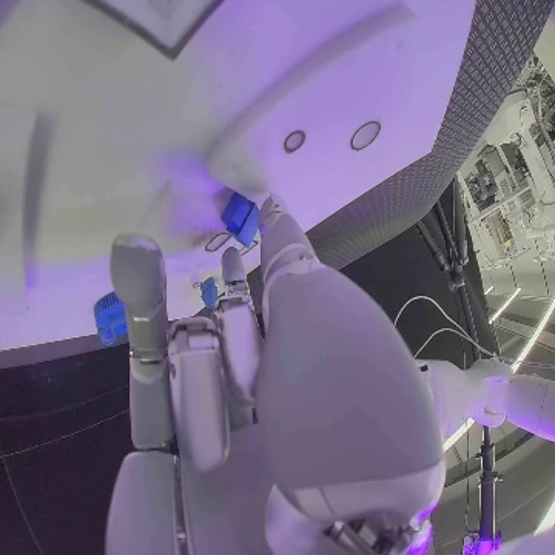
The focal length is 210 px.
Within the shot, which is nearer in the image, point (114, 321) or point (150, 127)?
point (150, 127)

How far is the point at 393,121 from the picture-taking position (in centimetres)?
11.1

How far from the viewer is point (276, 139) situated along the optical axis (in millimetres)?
96

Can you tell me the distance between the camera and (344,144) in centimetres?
11.7

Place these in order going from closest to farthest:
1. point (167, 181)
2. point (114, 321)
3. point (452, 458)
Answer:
1. point (167, 181)
2. point (114, 321)
3. point (452, 458)

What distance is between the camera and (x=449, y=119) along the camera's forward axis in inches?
5.13

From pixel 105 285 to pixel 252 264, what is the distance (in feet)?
0.529

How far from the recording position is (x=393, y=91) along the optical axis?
0.089 metres

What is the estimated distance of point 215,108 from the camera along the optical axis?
0.250 ft

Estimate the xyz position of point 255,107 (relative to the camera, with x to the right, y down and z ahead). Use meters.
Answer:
(-0.010, -0.061, 0.081)

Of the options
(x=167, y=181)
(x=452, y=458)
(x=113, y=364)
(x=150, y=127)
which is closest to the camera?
(x=150, y=127)

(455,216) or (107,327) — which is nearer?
(107,327)

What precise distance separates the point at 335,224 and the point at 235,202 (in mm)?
176

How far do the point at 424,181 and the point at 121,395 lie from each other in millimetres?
984

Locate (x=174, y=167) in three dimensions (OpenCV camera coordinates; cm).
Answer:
(-5.0, -4.4, 9.1)

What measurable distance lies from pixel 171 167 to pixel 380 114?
118 mm

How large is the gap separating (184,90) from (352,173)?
0.133m

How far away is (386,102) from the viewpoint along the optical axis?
95 millimetres

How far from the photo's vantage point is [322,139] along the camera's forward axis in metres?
0.107

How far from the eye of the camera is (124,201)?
8.9 centimetres

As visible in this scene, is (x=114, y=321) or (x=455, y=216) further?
(x=455, y=216)

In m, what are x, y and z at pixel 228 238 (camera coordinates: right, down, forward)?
(-0.038, -0.025, 0.162)

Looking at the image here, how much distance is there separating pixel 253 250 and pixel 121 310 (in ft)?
0.438
